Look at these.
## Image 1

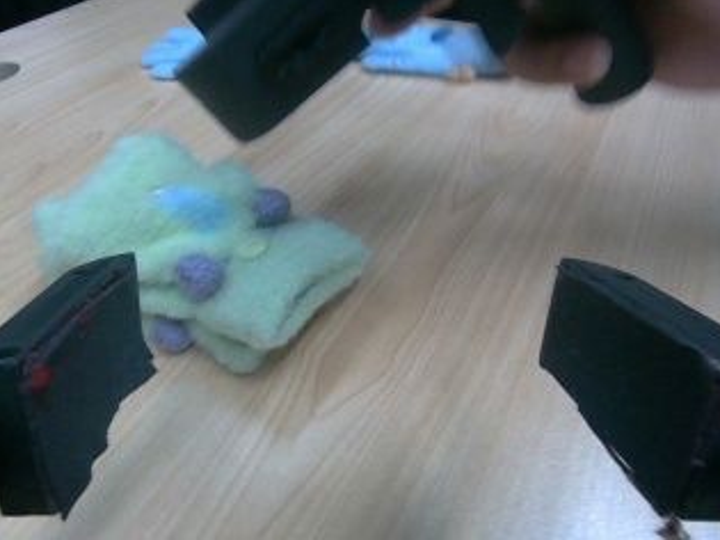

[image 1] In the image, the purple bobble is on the left.
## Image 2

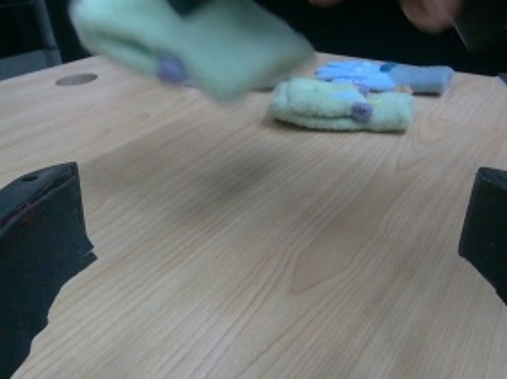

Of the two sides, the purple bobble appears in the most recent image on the right.
